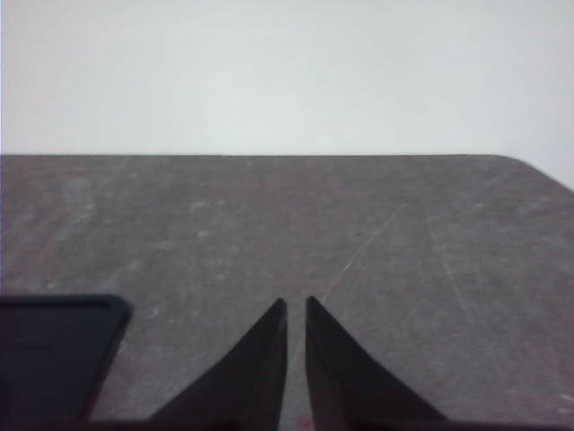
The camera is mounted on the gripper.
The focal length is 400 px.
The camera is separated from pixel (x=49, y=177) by 60.4 centimeters.
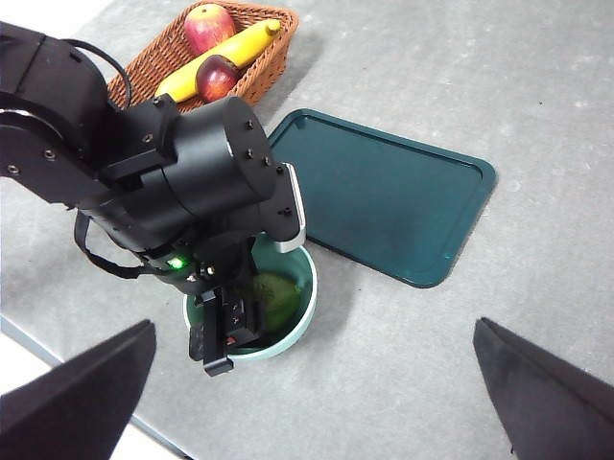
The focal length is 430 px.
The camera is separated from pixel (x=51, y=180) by 21.8 centimeters.
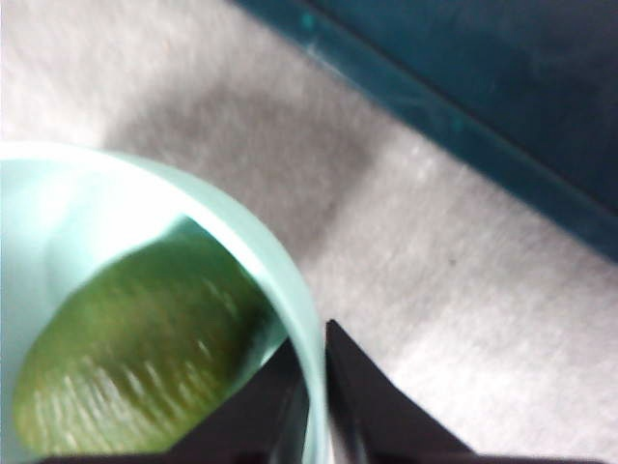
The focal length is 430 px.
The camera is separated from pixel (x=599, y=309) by 13.1 centimeters.
